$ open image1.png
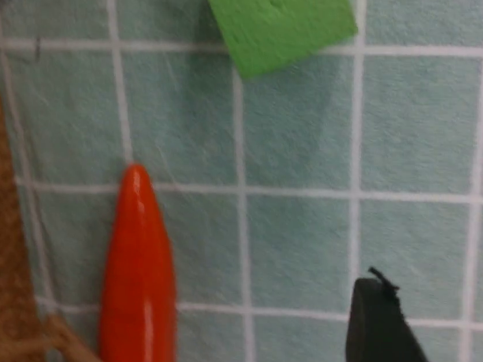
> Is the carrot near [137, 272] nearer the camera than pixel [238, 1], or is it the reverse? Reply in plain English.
Between the carrot near [137, 272] and pixel [238, 1], the lens is nearest to pixel [238, 1].
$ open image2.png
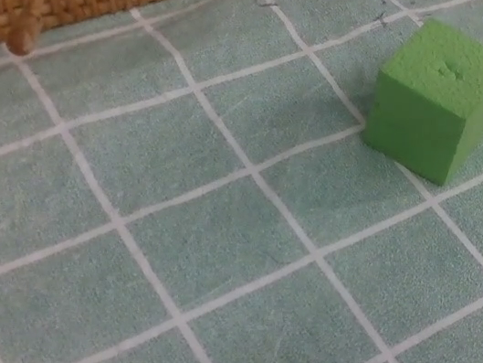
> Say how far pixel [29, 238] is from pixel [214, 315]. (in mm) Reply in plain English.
The distance separating pixel [29, 238] and pixel [214, 315] is roughly 61 mm.
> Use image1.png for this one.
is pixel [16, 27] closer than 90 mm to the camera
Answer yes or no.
no
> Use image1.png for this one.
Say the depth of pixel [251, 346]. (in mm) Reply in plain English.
Pixel [251, 346] sits 207 mm from the camera.
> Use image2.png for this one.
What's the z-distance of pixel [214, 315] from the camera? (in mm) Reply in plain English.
Pixel [214, 315] is at a depth of 242 mm.
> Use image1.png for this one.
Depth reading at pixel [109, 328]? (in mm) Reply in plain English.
The distance from the camera to pixel [109, 328] is 188 mm.
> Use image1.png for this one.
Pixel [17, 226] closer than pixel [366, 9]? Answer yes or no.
no
